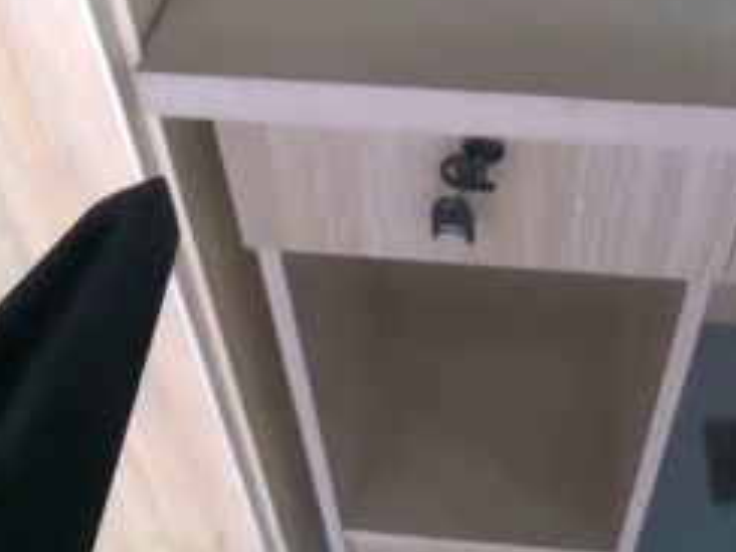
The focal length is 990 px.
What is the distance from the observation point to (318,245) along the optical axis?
23.04 inches

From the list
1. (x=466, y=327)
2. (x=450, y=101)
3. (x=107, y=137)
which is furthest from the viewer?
(x=466, y=327)

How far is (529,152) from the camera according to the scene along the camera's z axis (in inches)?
19.96

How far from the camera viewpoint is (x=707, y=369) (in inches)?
44.33

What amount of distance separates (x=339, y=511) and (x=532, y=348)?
0.268 meters

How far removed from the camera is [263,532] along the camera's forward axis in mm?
868

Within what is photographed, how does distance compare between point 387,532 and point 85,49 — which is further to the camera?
point 387,532

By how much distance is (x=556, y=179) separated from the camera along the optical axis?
1.700 ft

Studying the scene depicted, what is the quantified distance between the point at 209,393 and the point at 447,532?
1.048ft

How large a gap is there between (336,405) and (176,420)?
0.467 ft

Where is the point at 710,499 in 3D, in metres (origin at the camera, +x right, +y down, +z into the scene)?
(0.364, 0.237, 1.032)

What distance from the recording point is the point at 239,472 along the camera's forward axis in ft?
2.564

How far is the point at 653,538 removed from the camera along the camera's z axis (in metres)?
1.014

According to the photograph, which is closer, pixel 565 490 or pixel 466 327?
pixel 565 490

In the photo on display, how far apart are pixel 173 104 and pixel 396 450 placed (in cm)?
54.2

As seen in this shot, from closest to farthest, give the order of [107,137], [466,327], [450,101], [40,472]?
[40,472] → [450,101] → [107,137] → [466,327]

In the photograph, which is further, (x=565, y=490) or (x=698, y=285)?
(x=565, y=490)

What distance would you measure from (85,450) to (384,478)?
86.1 centimetres

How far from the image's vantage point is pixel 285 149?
530mm

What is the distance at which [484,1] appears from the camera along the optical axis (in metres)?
0.514

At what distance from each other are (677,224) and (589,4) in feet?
0.421

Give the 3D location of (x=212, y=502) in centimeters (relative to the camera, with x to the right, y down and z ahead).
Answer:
(-12.2, 18.3, 82.6)

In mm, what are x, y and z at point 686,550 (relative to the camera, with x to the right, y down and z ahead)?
(328, 282, 1002)
